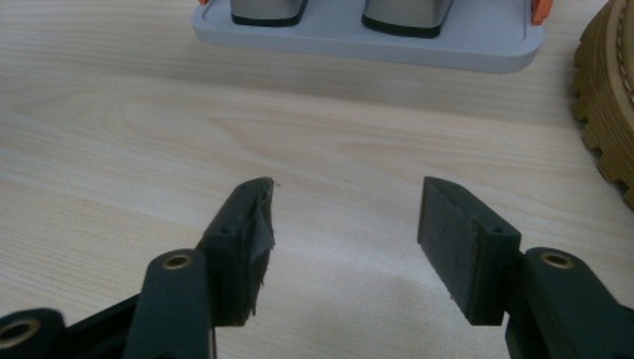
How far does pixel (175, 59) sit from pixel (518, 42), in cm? 23.0 centimetres
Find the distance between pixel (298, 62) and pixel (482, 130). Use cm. 12.5 centimetres
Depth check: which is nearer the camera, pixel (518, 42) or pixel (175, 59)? Pixel (518, 42)
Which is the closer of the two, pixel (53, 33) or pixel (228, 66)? Pixel (228, 66)
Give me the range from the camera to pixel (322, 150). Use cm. 18.2 centimetres
